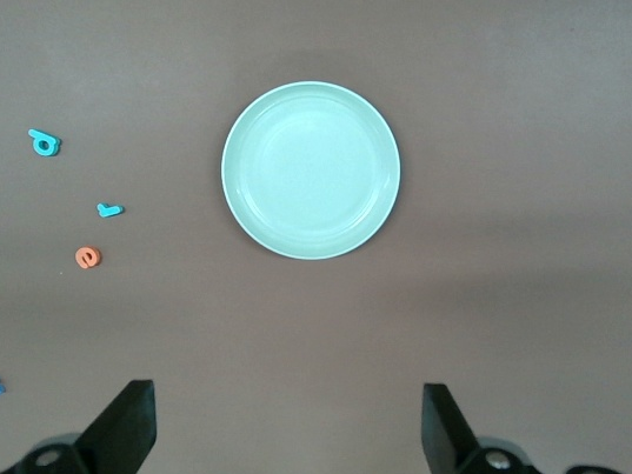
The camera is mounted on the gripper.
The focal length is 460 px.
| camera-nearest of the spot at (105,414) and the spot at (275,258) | spot at (105,414) |
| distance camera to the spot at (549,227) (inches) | 21.2 |
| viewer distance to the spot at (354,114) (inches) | 19.9 |
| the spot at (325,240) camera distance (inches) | 21.1 |
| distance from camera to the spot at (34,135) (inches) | 20.3 |
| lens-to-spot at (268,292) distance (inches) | 22.2 |
